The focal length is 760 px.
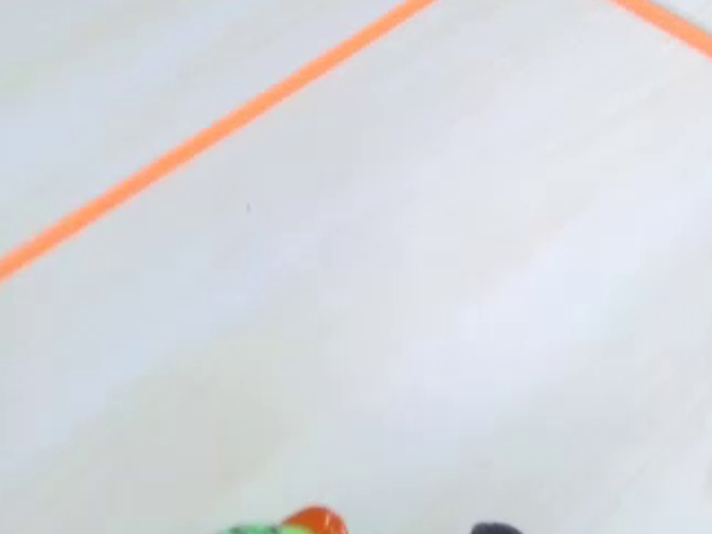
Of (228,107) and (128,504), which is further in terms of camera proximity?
(228,107)

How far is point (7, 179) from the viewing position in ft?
0.86

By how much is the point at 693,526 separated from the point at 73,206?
0.672 ft

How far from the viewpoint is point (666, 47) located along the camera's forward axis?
29.5 centimetres

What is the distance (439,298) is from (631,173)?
81 mm

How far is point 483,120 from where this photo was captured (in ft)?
0.90

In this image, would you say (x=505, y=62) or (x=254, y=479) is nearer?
(x=254, y=479)

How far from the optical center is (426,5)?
315 millimetres

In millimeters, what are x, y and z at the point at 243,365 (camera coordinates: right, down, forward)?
(-32, 28, 217)

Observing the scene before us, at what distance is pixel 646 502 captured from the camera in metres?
0.18

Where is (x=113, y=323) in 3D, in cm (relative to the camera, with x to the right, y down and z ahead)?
(-7.3, 1.7, 22.7)

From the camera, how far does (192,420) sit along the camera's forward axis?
8.12 inches

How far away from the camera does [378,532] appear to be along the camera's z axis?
17.8 centimetres

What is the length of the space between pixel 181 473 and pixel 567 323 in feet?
0.38

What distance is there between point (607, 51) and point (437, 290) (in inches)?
5.05

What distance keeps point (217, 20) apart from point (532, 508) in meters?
0.22

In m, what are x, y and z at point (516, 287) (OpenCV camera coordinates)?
(0.048, 0.006, 0.228)

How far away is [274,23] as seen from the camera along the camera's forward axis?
0.31m

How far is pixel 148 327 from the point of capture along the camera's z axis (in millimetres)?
226

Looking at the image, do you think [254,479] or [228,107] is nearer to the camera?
[254,479]

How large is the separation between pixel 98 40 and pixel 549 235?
0.622 ft
